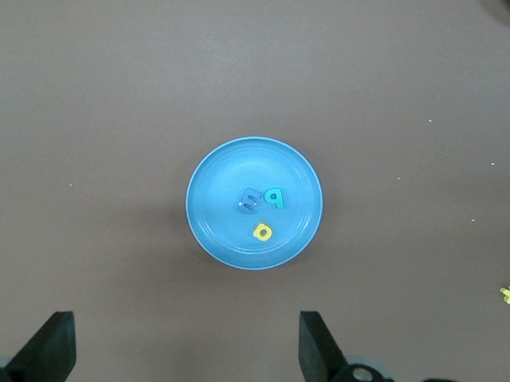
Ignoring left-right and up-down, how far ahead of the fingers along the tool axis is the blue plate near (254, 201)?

Approximately 40.4 cm.

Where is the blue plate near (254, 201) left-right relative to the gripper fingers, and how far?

Just about 7.2 cm right.

